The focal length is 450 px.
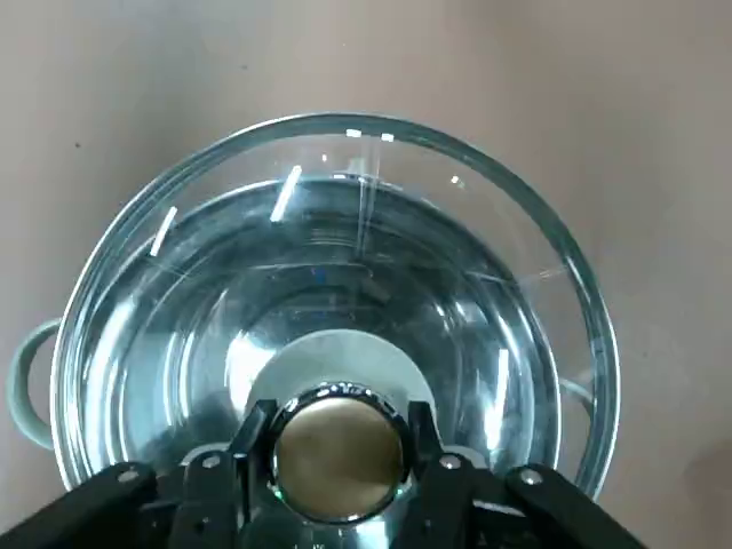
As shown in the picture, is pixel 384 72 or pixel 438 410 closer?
pixel 438 410

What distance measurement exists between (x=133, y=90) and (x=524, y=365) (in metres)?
0.343

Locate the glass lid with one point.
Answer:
(344, 253)

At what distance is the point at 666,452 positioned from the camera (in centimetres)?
37.0

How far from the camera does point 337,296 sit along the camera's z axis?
0.209 metres

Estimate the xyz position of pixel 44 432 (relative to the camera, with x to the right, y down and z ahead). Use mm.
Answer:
(-160, 75, 218)

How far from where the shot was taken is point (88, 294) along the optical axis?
0.590 feet

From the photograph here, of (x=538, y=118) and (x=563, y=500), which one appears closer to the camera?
(x=563, y=500)

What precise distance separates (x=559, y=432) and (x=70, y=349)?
211 mm

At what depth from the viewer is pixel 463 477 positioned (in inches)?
4.00

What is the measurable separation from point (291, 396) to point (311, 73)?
0.952ft

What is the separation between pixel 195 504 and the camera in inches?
3.39

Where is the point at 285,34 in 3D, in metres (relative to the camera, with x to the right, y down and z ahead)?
(-0.066, -0.196, 0.351)

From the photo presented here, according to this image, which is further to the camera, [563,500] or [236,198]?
[236,198]

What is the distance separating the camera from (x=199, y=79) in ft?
1.131

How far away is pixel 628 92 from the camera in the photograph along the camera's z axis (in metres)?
0.373

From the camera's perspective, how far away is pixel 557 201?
36.6cm

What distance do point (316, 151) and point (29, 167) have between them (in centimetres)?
27.2
